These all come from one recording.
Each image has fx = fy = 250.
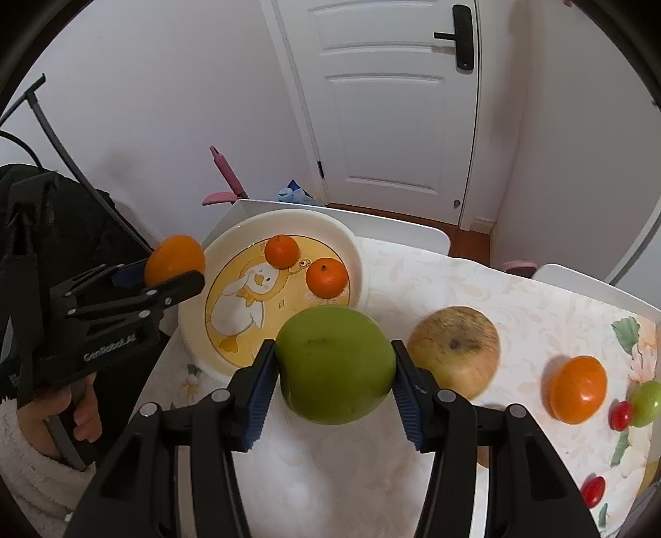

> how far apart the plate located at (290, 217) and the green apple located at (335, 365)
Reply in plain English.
About 226 mm apart.
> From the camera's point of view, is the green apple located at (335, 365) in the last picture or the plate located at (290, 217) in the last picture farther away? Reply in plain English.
The plate lies farther out.
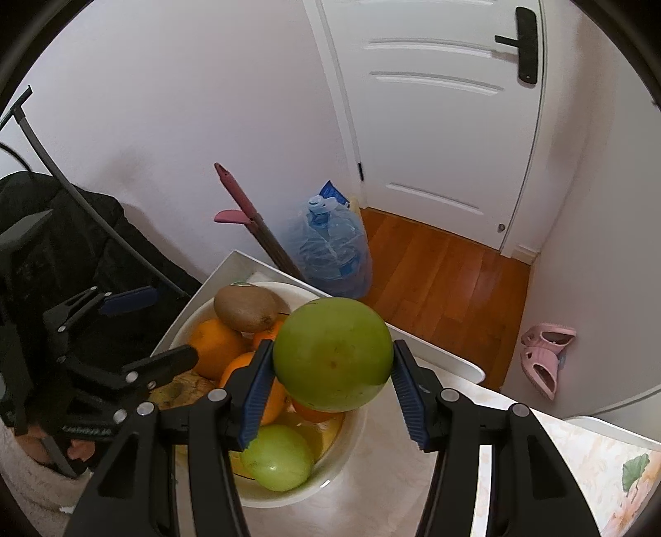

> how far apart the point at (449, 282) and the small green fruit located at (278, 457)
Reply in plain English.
I'd say 1062 mm.
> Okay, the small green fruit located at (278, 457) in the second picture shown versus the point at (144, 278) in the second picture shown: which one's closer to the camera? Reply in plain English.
It looks like the small green fruit located at (278, 457) in the second picture shown is nearer.
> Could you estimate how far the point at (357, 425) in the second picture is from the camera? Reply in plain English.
The point at (357, 425) in the second picture sits about 150 mm away.
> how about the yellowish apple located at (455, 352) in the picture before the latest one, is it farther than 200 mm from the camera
No
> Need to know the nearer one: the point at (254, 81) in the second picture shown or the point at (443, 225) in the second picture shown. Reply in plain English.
The point at (254, 81) in the second picture shown sits closer.
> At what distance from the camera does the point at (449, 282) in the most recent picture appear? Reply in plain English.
Maybe 1030 mm.
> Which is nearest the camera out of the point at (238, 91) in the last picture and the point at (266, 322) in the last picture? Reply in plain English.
Pretty sure it's the point at (266, 322) in the last picture.
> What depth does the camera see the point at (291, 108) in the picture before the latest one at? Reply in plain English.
It's roughly 968 mm from the lens.
